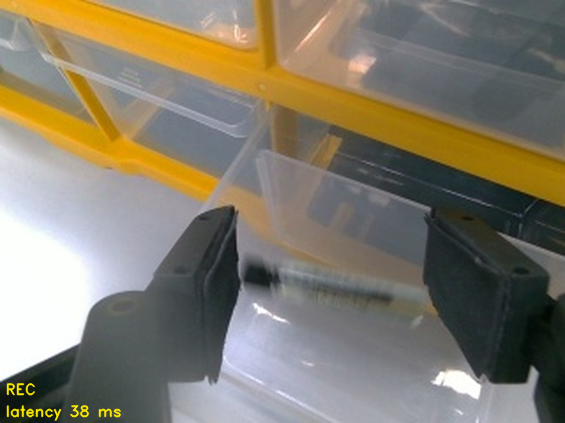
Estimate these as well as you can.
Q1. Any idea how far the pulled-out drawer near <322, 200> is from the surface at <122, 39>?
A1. 0.099 m

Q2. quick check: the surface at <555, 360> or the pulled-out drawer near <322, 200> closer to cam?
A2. the surface at <555, 360>

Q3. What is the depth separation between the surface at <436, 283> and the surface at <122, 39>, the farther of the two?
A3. 0.057 m

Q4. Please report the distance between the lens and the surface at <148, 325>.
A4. 0.063 m

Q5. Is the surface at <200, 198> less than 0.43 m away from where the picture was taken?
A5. yes

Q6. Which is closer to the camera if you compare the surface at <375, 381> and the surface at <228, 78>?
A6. the surface at <228, 78>

